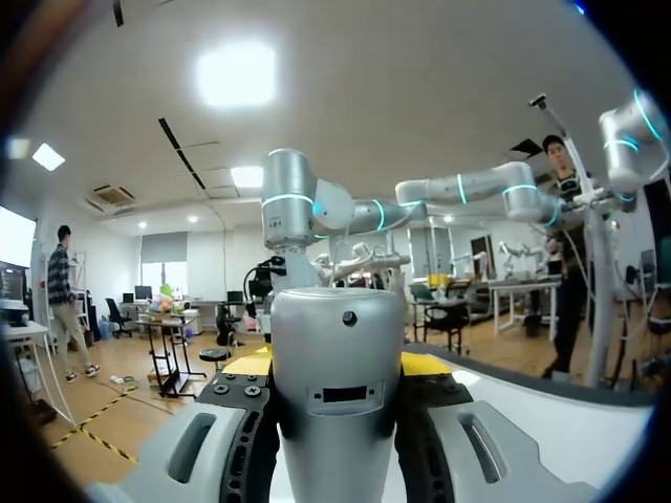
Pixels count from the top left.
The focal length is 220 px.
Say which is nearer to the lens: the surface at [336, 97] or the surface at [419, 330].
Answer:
the surface at [336, 97]
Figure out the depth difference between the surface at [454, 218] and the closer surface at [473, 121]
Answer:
approx. 288 cm
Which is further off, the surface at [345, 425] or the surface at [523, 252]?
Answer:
the surface at [523, 252]
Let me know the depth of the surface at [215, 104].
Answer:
approx. 135 cm
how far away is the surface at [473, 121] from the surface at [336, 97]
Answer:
approx. 160 cm
